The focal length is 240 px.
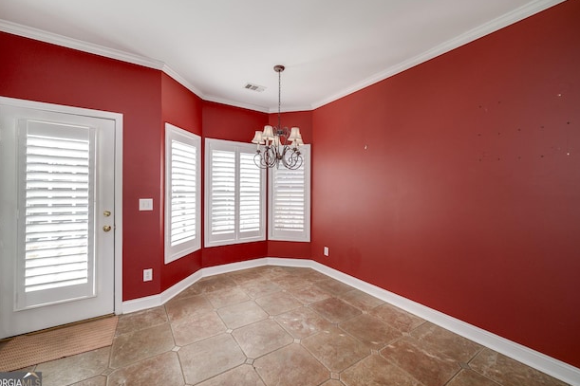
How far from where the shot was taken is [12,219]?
213 cm

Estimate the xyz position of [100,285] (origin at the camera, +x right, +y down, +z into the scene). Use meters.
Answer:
(-2.02, 0.99, 2.48)

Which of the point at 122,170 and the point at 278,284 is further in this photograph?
the point at 278,284

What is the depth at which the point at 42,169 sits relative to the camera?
220 centimetres

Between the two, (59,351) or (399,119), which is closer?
(59,351)

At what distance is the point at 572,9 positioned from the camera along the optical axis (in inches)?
69.2

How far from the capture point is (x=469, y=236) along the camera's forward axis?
2300mm

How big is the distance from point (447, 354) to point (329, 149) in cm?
287

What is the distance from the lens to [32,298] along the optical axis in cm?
220

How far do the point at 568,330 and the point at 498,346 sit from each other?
0.51 meters

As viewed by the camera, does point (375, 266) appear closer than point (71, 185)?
No

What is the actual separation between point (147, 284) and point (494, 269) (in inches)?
141

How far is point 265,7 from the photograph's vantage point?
1920mm

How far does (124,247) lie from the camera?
2613 millimetres

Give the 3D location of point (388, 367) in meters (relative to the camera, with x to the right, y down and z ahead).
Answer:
(0.78, 1.38, 1.90)

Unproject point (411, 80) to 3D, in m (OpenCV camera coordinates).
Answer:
(1.41, -1.32, 2.75)

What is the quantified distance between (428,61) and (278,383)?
3364 mm

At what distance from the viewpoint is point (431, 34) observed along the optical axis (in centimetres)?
230

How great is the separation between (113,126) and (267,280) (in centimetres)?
281

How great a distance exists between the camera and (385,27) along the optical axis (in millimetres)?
2169

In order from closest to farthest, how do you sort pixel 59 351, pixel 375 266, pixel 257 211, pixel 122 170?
pixel 59 351 → pixel 122 170 → pixel 375 266 → pixel 257 211

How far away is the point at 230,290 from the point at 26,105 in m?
2.94

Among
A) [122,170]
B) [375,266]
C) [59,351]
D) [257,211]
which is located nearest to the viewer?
[59,351]
